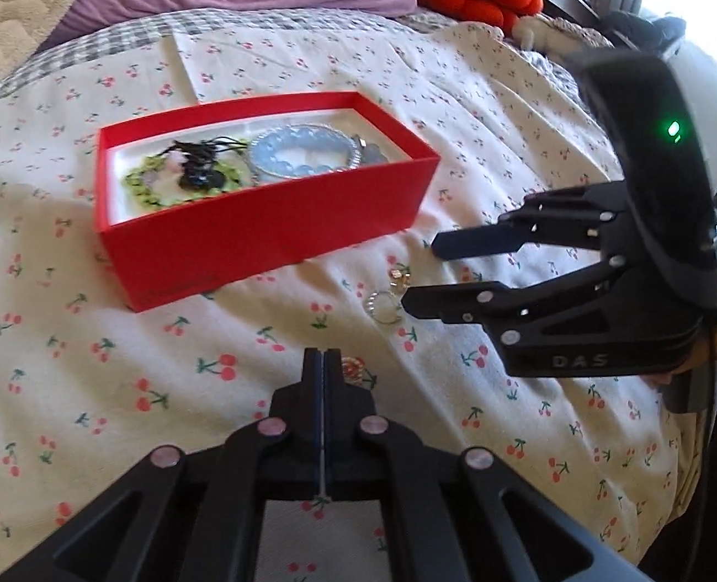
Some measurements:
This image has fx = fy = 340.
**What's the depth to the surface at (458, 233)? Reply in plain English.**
Its depth is about 19.0 centimetres.

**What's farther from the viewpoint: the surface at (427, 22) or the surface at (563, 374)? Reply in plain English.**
The surface at (427, 22) is more distant.

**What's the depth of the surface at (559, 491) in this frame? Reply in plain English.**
Around 13.4 centimetres.

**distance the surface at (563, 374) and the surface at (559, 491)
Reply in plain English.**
I'd say 9.0 centimetres.

